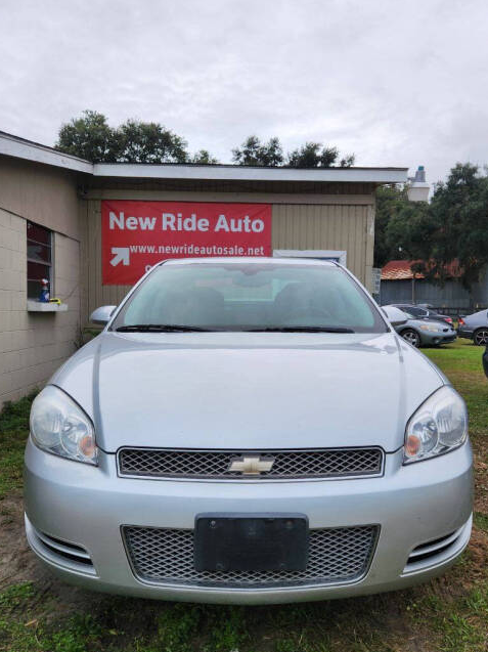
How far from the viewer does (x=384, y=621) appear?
1855mm

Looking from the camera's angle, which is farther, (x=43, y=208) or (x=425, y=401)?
(x=43, y=208)

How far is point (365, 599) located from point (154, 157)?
1160 inches

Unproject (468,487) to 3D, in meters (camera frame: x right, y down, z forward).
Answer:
(0.76, 0.55, 1.69)

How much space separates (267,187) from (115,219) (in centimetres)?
238

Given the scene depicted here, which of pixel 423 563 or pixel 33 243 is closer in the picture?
pixel 423 563

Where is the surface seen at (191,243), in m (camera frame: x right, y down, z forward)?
(-0.81, -1.27, 7.92)

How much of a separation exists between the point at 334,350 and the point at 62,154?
17.8ft

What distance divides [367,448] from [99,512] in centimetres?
85

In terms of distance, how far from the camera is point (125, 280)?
26.0ft

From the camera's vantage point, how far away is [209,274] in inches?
118

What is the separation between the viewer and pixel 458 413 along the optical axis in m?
1.83

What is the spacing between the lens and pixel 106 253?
791 centimetres

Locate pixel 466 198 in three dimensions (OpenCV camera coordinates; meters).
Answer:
(11.40, -6.55, 26.44)

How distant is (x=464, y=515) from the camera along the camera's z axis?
5.54 ft

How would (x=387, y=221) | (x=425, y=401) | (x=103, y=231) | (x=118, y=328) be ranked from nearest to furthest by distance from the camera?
(x=425, y=401) < (x=118, y=328) < (x=103, y=231) < (x=387, y=221)

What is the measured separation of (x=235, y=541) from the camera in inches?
57.5

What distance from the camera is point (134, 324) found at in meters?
2.60

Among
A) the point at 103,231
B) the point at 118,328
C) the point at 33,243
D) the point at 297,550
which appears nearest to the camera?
the point at 297,550

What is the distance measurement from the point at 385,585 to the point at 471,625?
55 centimetres

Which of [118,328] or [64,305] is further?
[64,305]

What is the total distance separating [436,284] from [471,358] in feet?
63.7

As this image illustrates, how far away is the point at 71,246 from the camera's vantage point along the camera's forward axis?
7450mm
